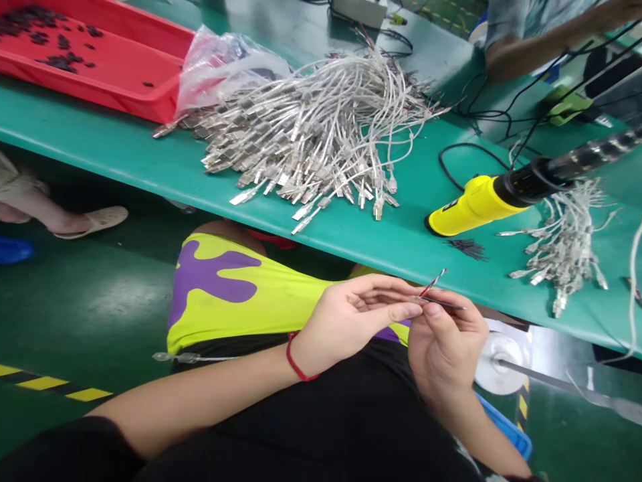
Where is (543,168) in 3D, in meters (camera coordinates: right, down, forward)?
(0.258, -0.112, 0.206)

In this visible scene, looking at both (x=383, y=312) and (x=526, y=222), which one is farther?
(x=526, y=222)

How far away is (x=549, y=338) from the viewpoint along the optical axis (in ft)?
3.783

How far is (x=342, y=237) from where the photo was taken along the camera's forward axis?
373mm

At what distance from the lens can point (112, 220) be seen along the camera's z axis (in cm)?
108.5

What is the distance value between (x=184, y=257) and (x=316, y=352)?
0.386 m

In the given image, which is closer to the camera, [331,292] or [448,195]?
[331,292]

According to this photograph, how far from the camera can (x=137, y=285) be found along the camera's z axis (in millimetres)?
1047

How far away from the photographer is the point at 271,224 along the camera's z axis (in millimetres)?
369

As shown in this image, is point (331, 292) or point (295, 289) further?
point (295, 289)

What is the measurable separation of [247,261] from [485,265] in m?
0.480

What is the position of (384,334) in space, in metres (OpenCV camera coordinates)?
(0.114, 0.220, 0.360)

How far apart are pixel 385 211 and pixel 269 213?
0.215 m

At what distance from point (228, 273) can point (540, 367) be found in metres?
1.836

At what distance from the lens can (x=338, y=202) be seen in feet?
1.307

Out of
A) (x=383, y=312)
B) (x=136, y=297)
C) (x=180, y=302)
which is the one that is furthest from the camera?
(x=136, y=297)

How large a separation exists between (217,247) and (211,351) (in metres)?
0.232

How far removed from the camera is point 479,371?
99.3 cm

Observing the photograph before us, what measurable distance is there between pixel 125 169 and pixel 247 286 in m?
0.311

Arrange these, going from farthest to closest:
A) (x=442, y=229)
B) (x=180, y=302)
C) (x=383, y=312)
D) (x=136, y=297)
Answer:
1. (x=136, y=297)
2. (x=180, y=302)
3. (x=442, y=229)
4. (x=383, y=312)

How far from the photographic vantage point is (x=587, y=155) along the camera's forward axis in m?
0.167

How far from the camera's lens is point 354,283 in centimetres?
20.3

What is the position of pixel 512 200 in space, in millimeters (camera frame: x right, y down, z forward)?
(249, -71, 237)
